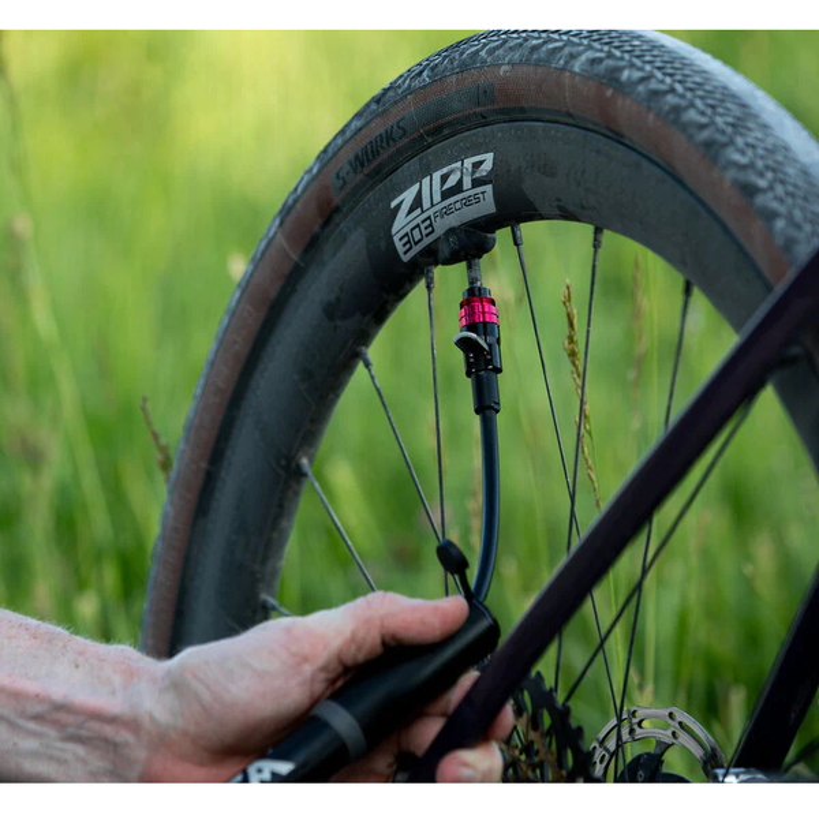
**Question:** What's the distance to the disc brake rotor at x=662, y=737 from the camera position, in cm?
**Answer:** 74.7 centimeters.

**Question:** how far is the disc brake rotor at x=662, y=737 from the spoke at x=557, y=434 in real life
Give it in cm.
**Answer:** 16.3 centimeters.

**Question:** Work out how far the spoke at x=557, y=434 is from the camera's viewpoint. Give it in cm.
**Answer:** 81.1 centimeters.

